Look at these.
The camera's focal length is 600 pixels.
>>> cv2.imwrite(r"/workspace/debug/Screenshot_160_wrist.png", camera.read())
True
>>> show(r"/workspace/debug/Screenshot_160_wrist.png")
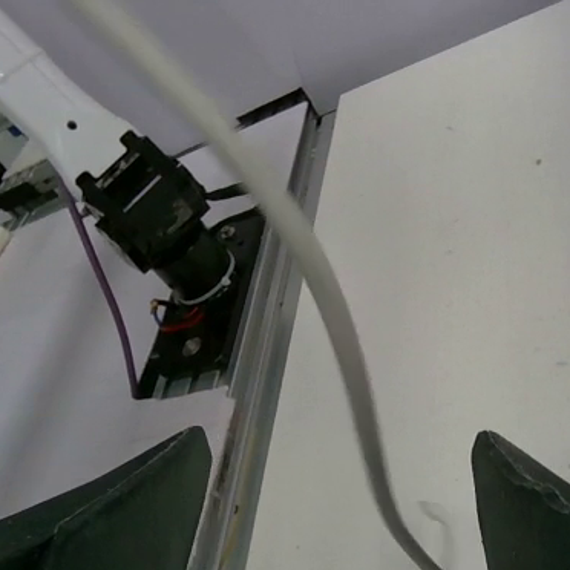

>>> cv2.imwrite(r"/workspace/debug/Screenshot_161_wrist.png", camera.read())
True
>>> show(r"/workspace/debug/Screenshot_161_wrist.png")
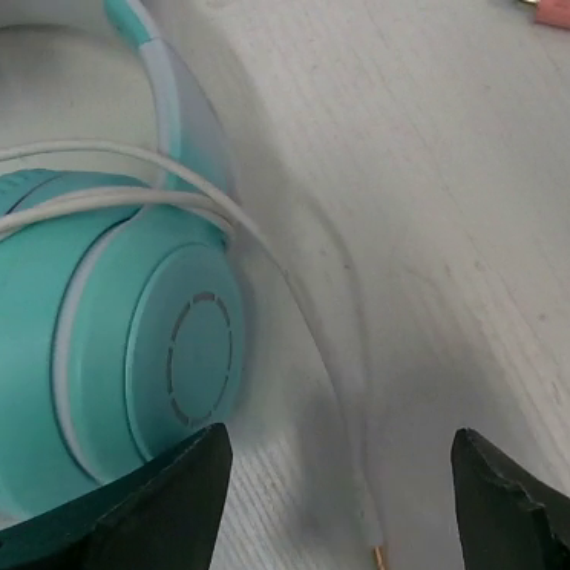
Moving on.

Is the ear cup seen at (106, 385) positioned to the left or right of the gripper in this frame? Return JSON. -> {"estimate": "left"}
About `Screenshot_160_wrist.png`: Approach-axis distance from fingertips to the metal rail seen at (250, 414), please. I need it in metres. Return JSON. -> {"estimate_m": 0.185}
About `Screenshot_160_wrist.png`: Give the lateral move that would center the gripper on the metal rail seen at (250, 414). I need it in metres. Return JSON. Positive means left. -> {"left_m": 0.082}
